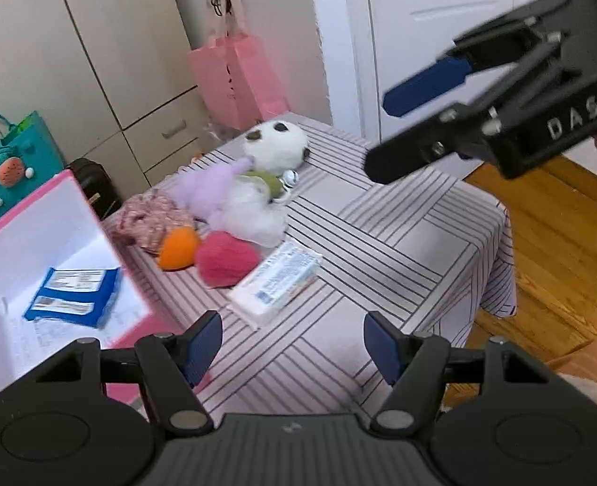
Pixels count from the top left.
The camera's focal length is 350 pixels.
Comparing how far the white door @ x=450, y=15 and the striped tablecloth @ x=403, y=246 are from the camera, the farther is the white door.
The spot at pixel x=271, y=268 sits 31 cm from the camera.
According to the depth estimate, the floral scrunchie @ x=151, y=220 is 37 cm from the camera.
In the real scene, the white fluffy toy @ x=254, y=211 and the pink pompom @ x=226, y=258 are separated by 5 cm, point to point.
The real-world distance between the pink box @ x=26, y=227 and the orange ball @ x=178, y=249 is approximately 21 cm.
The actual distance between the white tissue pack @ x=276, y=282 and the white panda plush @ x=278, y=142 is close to 18 cm.
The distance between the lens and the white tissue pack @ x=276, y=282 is 31 cm.
